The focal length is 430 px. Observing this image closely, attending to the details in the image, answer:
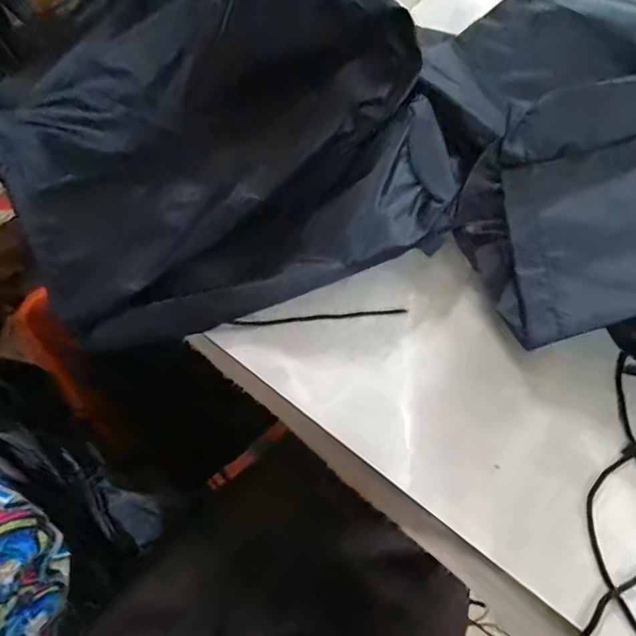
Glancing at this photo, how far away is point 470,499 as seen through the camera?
13.32 inches

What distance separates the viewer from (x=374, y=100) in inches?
15.68

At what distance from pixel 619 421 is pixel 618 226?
0.534 feet

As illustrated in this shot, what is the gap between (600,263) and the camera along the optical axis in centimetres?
35.8

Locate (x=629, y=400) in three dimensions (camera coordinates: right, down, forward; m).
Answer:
(0.267, 0.071, 0.366)

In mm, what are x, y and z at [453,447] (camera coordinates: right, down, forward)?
(114, 109, 360)

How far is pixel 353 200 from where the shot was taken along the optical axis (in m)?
0.387

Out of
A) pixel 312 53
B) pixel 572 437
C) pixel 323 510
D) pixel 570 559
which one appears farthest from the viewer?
pixel 323 510

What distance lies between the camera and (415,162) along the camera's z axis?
399mm

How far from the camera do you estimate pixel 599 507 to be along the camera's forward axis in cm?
32.9

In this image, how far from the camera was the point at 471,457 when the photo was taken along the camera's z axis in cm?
35.3

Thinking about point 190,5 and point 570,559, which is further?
point 190,5

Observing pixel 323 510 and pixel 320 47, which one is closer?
pixel 320 47

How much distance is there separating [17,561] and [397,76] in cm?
43.0

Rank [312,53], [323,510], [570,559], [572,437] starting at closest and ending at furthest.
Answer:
[570,559], [572,437], [312,53], [323,510]

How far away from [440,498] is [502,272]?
0.672 feet

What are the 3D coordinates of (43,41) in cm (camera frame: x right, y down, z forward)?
(-35.5, -35.7, 55.2)

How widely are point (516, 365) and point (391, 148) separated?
0.727ft

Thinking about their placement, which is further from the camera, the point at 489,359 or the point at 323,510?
the point at 323,510

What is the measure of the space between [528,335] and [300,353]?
200mm

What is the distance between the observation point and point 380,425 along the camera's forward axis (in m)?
0.374

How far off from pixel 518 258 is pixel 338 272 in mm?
163

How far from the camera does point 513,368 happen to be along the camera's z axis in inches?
14.91
